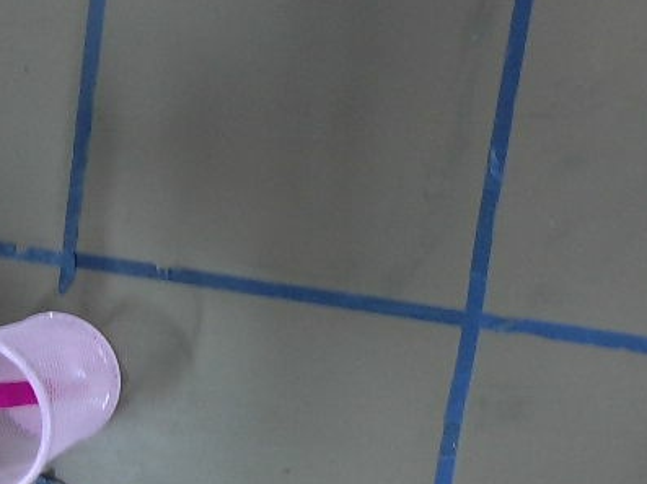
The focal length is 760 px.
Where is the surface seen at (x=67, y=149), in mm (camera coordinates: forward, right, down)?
(465, -155, -56)

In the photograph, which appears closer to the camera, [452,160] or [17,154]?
[452,160]

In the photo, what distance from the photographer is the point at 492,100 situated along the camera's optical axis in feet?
1.412

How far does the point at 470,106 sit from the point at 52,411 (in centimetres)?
27.7

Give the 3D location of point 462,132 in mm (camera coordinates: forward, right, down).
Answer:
(433, 78, -61)

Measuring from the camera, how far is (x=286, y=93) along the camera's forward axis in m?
0.446

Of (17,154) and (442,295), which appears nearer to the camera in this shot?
(442,295)

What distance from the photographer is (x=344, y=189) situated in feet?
1.454

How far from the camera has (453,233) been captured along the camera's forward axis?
43.6 cm

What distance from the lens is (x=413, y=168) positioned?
0.438 m

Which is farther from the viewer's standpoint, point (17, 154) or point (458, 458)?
point (17, 154)

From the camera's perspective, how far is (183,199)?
0.457 m

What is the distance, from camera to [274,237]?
0.450m

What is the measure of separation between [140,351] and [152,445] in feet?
0.196

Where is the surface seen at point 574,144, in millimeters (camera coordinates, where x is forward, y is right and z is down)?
(425, 140, -54)

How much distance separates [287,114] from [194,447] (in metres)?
0.209

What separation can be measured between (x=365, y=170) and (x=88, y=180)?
16.8 cm

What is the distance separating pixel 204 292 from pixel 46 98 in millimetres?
151

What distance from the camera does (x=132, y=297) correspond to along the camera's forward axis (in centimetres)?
46.3

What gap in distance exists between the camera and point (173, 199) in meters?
0.457

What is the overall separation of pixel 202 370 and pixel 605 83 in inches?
11.20
